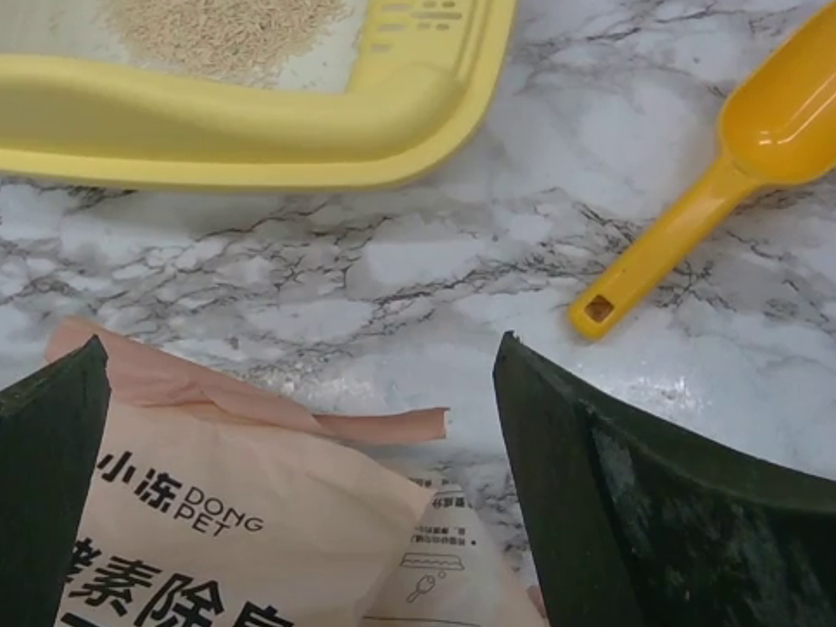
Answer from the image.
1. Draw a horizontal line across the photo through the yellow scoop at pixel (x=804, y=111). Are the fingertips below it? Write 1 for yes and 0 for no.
1.
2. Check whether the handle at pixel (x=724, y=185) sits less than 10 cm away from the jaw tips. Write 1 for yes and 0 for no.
0
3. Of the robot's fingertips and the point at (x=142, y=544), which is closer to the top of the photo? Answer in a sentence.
The robot's fingertips are closer to the top edge than the point at (x=142, y=544).
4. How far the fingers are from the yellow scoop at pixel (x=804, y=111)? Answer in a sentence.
The separation between the fingertips and the yellow scoop at pixel (x=804, y=111) measures 12.1 in.
